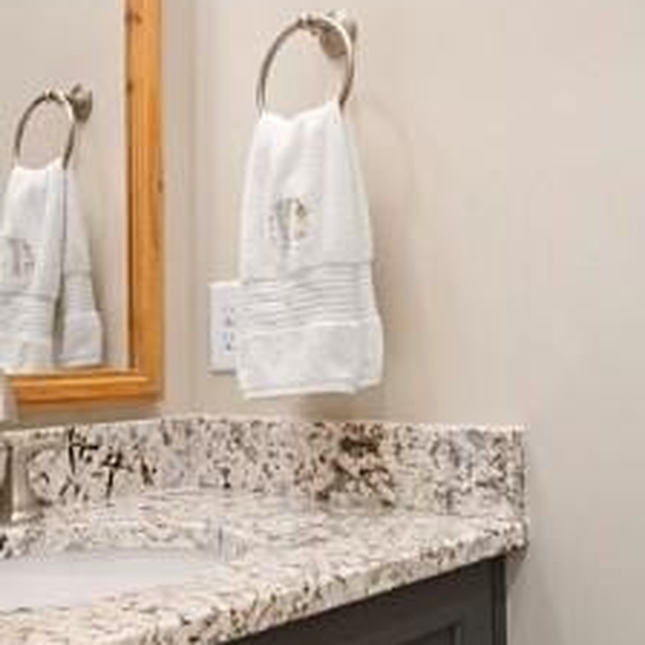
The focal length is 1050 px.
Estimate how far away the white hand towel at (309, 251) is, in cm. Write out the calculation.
Edge pixels: (311, 107), (311, 397)
Actual size ≈ 34.3 cm
Size in pixels = 397 − 107 = 290 px
Distance from the camera = focal length × actual size ÷ size in pixels = 1050 × 34.3 ÷ 290 = 124.2 cm
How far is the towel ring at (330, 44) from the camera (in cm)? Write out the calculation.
Edge pixels: (259, 65), (355, 65)
Actual size ≈ 12.3 cm
Size in pixels = 355 − 259 = 96 px
Distance from the camera = focal length × actual size ÷ size in pixels = 1050 × 12.3 ÷ 96 = 134.5 cm
